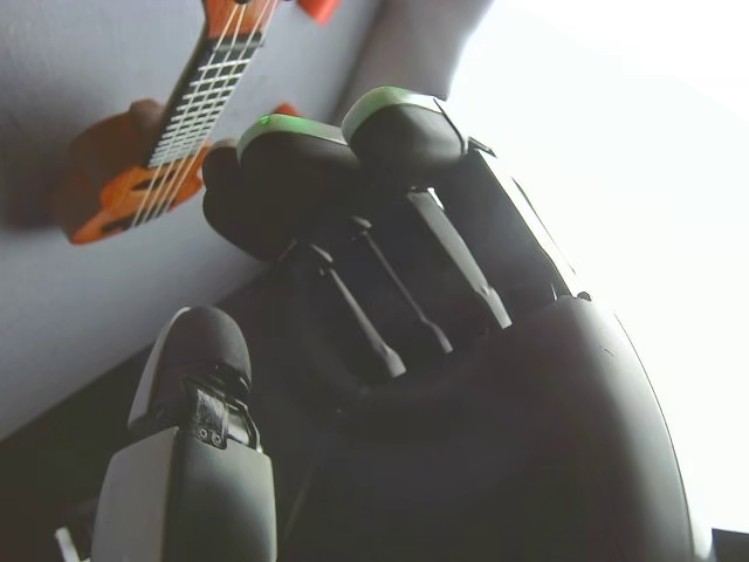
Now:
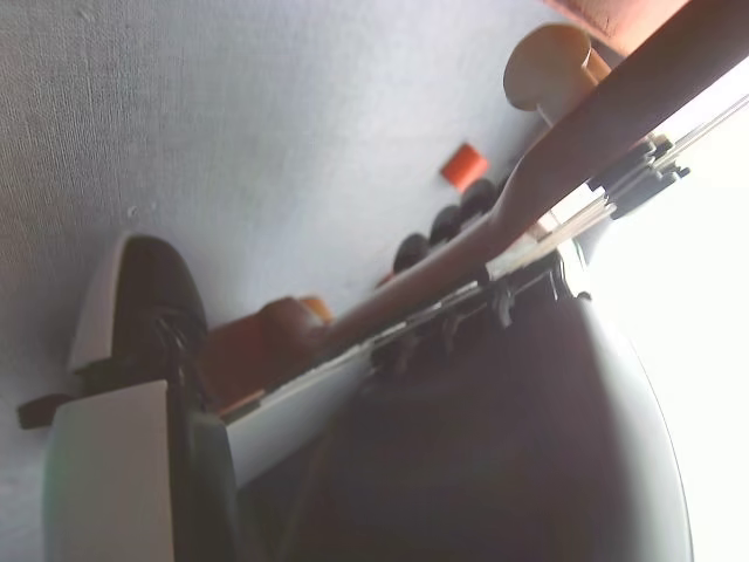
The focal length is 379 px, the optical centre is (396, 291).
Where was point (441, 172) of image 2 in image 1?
[299, 2]
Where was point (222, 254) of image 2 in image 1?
[99, 73]
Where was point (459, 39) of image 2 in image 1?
out of view
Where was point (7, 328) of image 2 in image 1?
out of view
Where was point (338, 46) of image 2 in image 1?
out of view
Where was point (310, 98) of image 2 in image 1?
out of view
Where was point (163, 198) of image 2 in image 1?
[35, 19]
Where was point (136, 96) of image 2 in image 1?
out of view
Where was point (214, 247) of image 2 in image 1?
[90, 66]
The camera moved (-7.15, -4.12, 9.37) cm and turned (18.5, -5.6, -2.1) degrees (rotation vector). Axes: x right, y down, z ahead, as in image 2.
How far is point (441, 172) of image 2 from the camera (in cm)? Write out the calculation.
Match in image 1: (299, 2)
Lens distortion: small
Corrected for the turn = (299, 2) rotated by (-18.5, 5.6, 2.1) degrees = (357, 163)
Parallax in x = 357 - 441 = -84 px
Pixels from centre = 357 - 396 = -39 px
Depth = (focal length * move right - pixels from centre * move ahead) / parallax = (379 * (-7.15) - (-39) * 9.37) / (-84) = (-2709.85 - (-365.43)) / (-84) = -2344.42 / (-84) = 27.9 cm
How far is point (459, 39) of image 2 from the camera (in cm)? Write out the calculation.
Match in image 1: out of view, so can't triangulate
Depth ~ 18.8 cm
